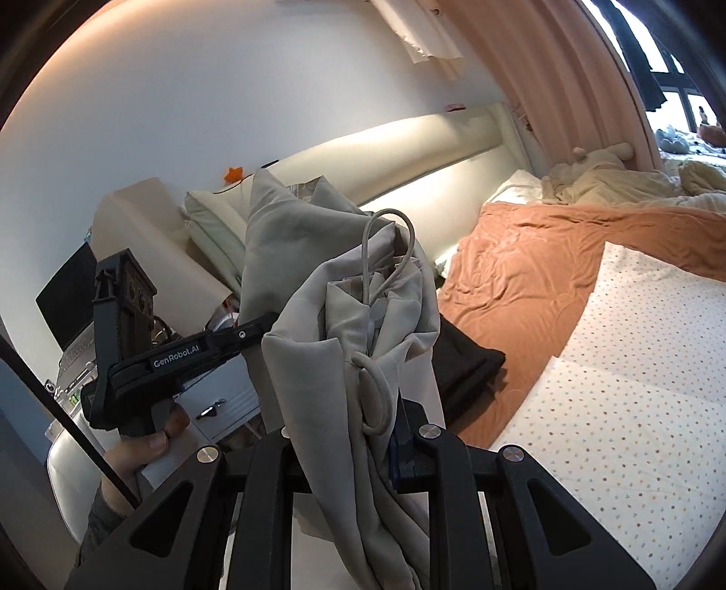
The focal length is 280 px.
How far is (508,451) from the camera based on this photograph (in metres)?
0.07

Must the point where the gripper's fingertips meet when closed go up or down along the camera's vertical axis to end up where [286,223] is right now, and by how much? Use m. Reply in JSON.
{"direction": "up", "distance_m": 0.086}

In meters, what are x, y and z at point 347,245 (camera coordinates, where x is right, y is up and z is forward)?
(-0.008, 0.035, 0.150)

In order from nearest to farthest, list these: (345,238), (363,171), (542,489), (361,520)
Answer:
(542,489) < (361,520) < (345,238) < (363,171)

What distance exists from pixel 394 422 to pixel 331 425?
0.02 metres

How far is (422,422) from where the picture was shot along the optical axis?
0.09 metres

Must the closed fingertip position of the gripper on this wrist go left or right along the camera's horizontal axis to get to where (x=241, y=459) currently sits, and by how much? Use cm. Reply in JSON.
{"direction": "left", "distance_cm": 3.5}

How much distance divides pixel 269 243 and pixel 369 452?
12.6 cm

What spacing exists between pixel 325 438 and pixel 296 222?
0.12 m

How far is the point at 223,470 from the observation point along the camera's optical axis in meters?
0.06

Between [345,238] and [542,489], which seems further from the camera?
[345,238]

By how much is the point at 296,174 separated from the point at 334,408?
92.6 cm

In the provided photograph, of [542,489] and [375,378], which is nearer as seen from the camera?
[542,489]

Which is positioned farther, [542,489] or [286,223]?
[286,223]

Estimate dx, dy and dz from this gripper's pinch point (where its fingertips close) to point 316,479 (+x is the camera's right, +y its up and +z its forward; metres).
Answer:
(-0.014, -0.010, -0.062)

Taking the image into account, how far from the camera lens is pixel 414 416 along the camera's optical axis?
88mm

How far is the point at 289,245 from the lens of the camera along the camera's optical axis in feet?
0.51

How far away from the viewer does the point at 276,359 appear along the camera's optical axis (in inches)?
2.70

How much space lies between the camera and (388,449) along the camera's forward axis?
0.08 meters

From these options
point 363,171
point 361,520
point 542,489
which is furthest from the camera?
point 363,171

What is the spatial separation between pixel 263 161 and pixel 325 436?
1.02 m

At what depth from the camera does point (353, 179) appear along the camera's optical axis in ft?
3.10

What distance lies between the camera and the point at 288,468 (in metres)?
0.07

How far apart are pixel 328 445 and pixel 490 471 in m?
0.04

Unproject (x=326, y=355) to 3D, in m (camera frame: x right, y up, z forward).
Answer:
(-0.009, -0.011, 0.070)

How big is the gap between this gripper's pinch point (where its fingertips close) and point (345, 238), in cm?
7.9

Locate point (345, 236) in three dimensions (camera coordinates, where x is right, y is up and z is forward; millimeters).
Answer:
(-9, 40, 150)
